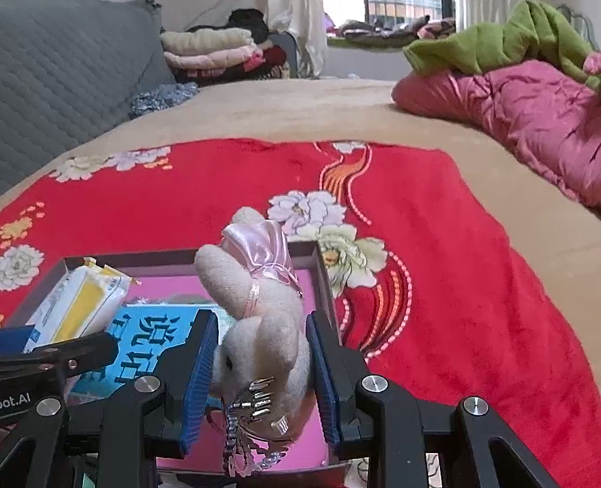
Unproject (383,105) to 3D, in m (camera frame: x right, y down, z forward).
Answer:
(0.286, -0.456, 1.037)

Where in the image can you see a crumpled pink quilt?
(598,130)

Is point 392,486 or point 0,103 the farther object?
point 0,103

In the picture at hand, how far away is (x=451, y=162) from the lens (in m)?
0.539

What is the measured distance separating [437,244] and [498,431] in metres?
0.332

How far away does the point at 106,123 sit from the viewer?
1.038 metres

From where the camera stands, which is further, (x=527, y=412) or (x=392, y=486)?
(x=527, y=412)

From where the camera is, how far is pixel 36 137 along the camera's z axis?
0.701 meters

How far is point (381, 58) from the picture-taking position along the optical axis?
97.72 inches

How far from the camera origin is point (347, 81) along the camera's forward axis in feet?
4.880

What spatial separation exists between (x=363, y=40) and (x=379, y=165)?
97.65 inches

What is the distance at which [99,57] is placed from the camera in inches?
38.36

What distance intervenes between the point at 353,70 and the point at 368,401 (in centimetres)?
291.2

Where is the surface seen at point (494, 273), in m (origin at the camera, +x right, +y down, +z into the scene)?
(0.208, 0.032, 0.316)

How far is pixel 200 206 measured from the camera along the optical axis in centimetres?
46.5

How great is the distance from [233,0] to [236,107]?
1.892m

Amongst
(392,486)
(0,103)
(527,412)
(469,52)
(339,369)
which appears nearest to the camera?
(392,486)

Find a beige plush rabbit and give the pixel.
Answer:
[260,311]

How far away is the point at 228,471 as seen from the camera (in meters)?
0.090
